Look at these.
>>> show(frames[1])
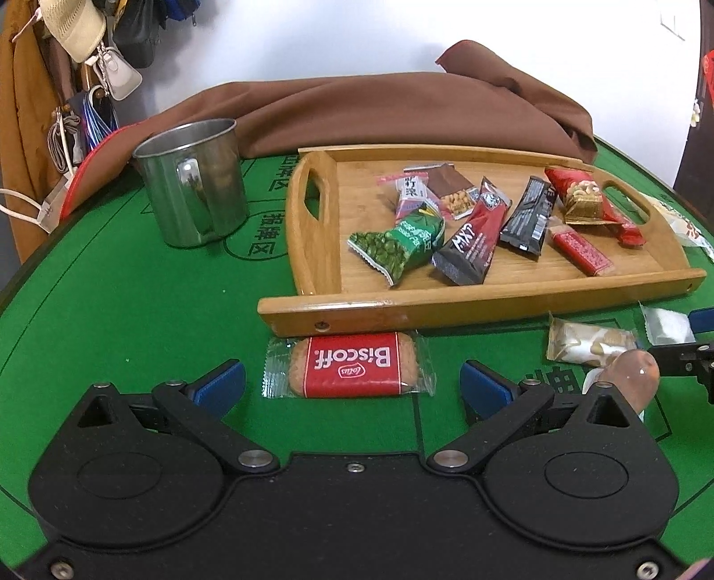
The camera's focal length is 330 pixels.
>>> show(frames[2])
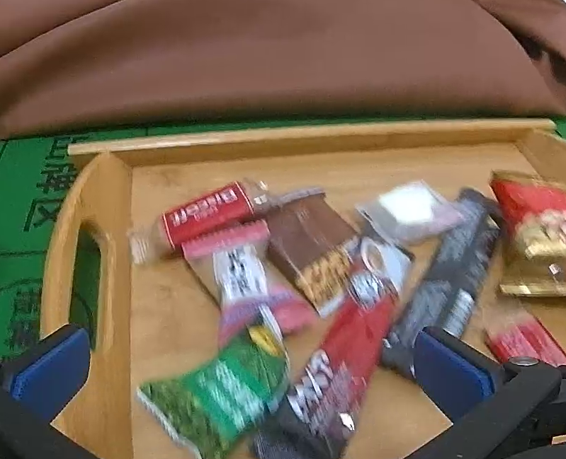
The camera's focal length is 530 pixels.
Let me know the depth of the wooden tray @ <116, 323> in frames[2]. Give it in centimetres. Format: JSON {"estimate_cm": 24.2}
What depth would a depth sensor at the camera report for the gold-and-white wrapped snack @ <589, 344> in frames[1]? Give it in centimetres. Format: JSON {"estimate_cm": 15.4}
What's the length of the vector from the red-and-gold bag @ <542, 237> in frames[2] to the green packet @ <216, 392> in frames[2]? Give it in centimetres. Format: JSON {"estimate_cm": 19.2}
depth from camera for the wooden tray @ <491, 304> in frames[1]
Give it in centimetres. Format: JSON {"estimate_cm": 16.9}
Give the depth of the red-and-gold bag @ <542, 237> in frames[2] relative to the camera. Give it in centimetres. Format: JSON {"estimate_cm": 26.8}
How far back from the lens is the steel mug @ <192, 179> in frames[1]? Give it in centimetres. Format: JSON {"estimate_cm": 19.9}
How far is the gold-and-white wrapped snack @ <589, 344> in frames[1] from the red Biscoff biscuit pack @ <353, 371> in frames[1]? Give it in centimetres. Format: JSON {"estimate_cm": 13.6}
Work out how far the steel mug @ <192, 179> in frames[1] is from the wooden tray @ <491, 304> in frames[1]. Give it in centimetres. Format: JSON {"estimate_cm": 20.3}
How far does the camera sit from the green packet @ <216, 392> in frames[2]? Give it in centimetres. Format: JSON {"estimate_cm": 20.2}
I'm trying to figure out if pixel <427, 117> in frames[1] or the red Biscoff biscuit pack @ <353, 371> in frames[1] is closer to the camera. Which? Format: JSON {"estimate": "red Biscoff biscuit pack @ <353, 371> in frames[1]"}
